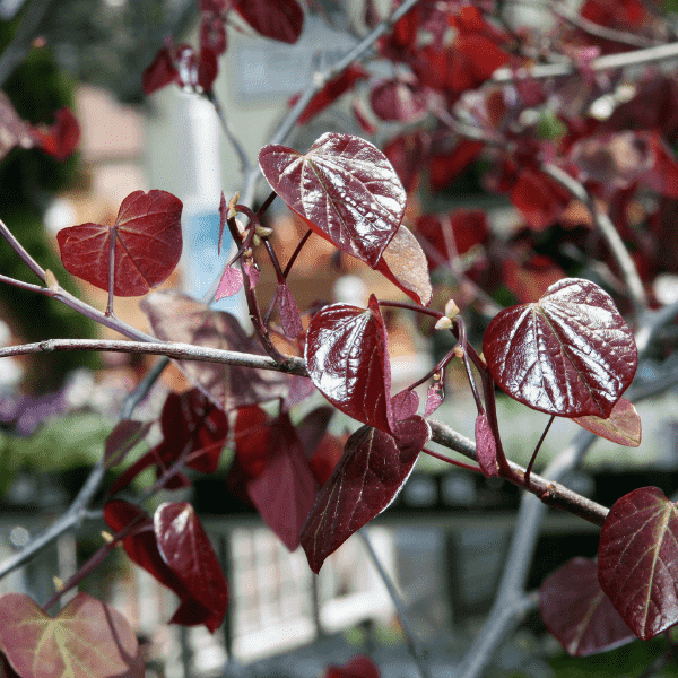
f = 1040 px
* **the leaf stem at pixel x=537, y=450 depth (inches):** 13
